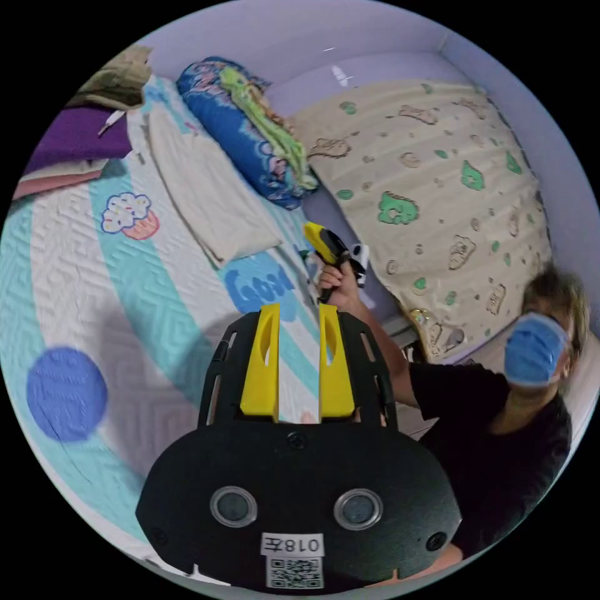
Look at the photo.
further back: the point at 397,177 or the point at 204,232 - The point at 397,177
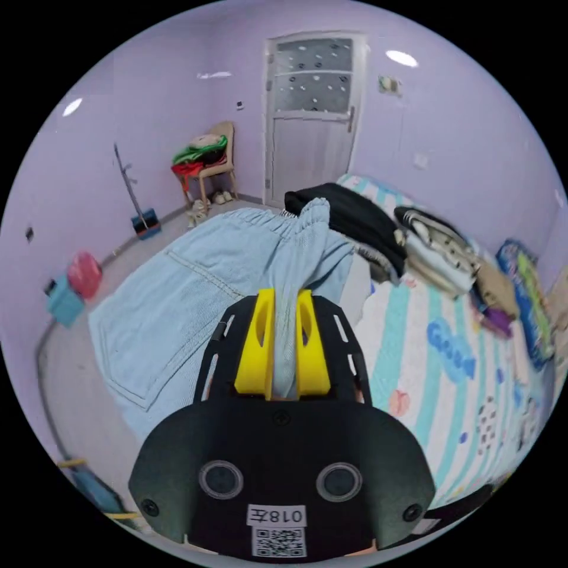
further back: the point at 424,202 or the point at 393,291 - The point at 424,202
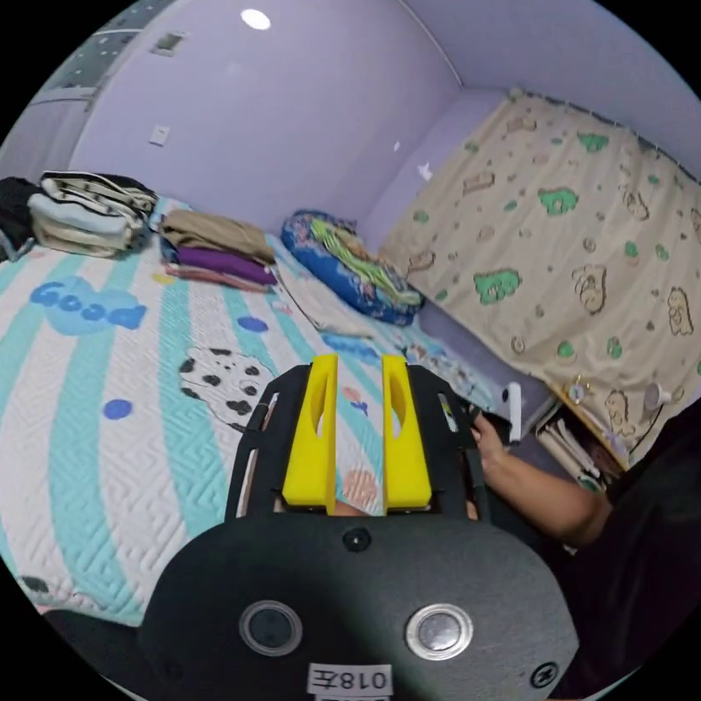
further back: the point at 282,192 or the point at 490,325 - The point at 282,192
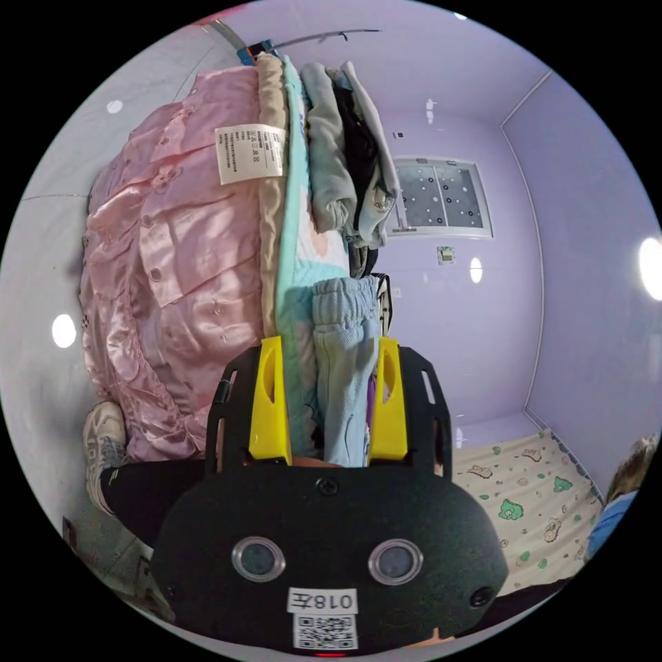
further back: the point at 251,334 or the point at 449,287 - The point at 449,287
